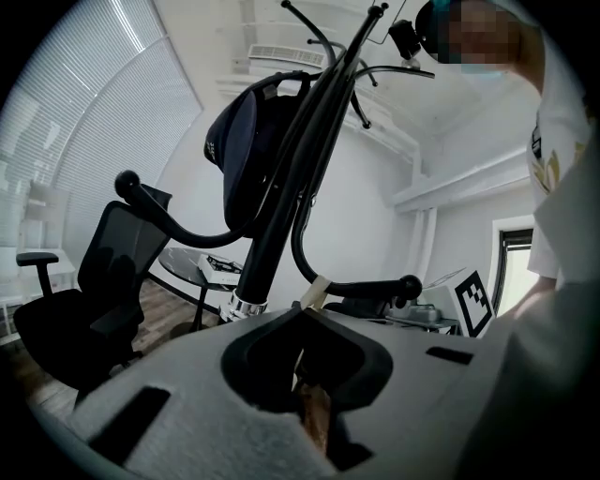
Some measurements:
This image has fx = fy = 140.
distance camera to the surface at 411,272: 51.3 inches
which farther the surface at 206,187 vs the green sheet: No green sheet in view
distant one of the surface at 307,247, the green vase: Not found
